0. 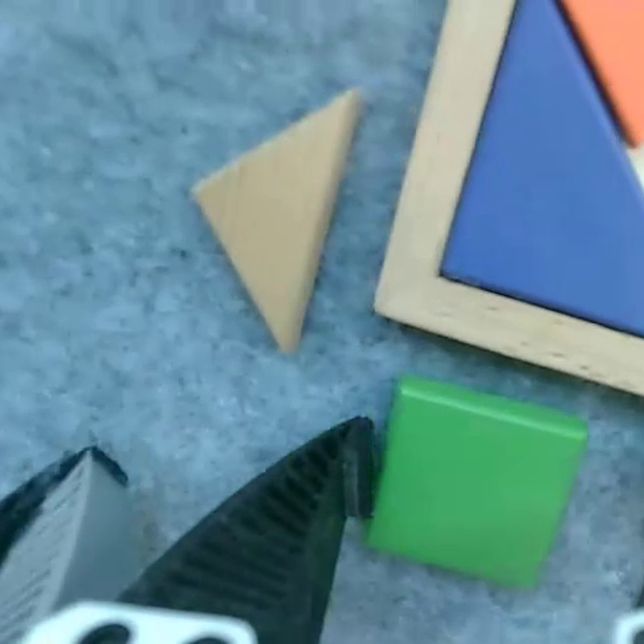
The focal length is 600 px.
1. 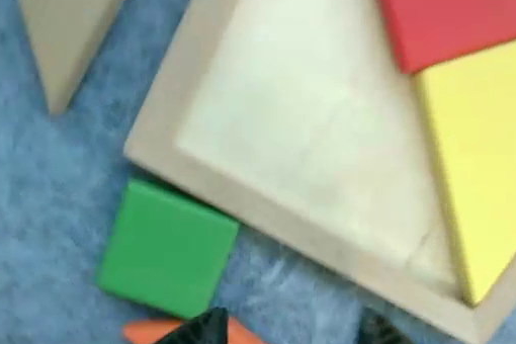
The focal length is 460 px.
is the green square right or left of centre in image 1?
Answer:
Left
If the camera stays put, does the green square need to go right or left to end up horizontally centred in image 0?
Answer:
Left
